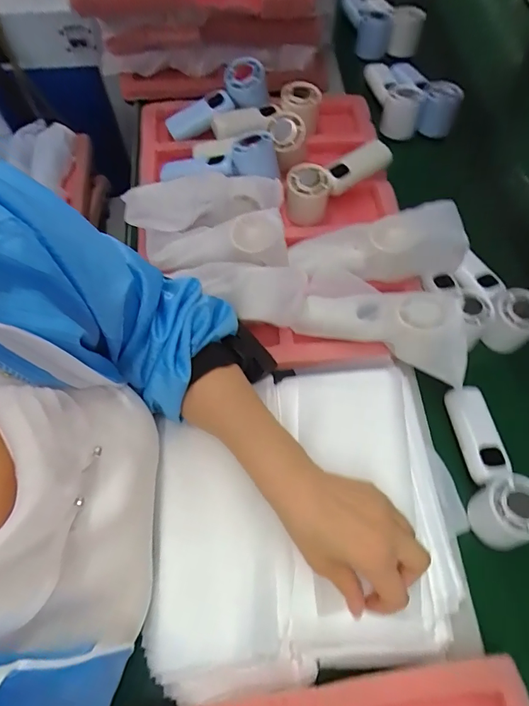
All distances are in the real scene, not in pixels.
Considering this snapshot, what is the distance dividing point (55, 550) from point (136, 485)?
8.2 cm

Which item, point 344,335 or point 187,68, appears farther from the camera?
point 187,68

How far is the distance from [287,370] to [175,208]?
0.234 m

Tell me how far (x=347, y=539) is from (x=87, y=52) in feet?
2.978

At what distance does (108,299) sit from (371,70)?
2.088ft

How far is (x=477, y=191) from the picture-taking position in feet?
2.902

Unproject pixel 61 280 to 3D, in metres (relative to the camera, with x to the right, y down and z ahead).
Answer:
(-0.126, -0.045, 0.262)

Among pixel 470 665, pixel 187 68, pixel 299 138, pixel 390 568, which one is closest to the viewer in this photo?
pixel 390 568

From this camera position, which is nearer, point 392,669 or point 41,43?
point 392,669

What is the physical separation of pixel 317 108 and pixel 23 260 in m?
0.508

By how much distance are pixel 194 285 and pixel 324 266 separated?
17.3 cm

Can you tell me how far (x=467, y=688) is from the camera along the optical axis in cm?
34.4

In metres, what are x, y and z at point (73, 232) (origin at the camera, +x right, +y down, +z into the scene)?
(-0.131, -0.083, 0.289)

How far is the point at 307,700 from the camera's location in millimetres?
336

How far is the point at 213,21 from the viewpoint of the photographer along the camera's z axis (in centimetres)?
58.5

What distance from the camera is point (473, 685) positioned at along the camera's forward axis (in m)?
0.344

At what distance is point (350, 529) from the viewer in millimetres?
320

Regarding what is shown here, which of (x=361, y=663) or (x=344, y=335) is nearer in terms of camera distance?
(x=361, y=663)

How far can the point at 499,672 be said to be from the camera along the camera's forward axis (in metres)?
0.346

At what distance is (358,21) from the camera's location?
2.364 ft

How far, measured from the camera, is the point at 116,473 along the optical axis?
297 mm

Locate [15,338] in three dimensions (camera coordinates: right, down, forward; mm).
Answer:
(-135, -8, 228)

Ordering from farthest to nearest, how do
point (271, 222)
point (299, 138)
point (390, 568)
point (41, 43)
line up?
1. point (41, 43)
2. point (299, 138)
3. point (271, 222)
4. point (390, 568)
